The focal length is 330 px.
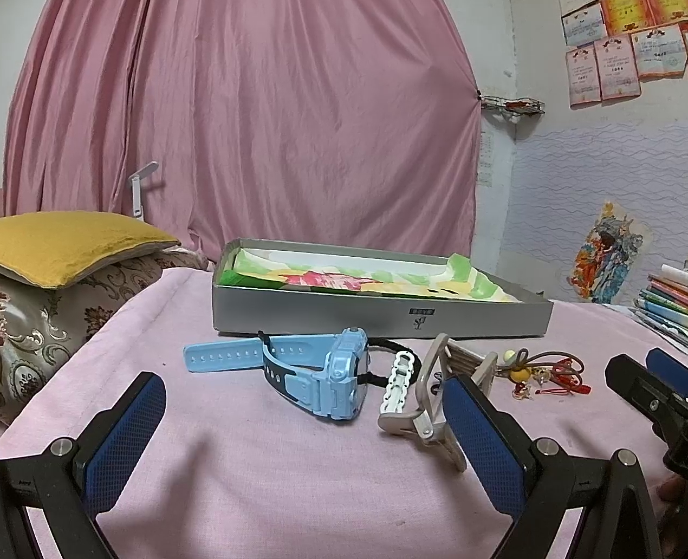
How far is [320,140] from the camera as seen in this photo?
4.413ft

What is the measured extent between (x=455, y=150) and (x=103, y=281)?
1473 mm

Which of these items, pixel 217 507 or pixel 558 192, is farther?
pixel 558 192

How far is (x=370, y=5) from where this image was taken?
3.781 feet

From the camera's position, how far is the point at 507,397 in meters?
0.21

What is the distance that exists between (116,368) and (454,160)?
5.103 feet

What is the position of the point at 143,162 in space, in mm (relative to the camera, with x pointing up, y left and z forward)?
(541, 895, 1243)

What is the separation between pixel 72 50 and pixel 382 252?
5.985ft

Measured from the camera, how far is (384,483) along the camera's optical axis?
0.413ft

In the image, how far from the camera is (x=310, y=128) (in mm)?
1327

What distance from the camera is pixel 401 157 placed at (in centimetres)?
139.0

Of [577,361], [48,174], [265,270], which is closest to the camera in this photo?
[577,361]

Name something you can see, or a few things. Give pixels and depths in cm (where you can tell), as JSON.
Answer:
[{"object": "pink curtain", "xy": [245, 93], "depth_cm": 124.5}, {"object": "blue watch", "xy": [331, 375], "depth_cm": 15.5}, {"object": "grey shallow box", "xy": [364, 318], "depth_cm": 25.7}, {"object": "white chain strap", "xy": [399, 381]}]

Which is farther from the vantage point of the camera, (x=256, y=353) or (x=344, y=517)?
(x=256, y=353)

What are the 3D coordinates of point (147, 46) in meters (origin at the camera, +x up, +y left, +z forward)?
(1.080, 0.856, 1.044)

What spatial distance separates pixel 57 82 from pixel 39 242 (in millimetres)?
1462

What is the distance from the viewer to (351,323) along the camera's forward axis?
256mm

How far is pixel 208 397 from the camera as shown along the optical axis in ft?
0.54
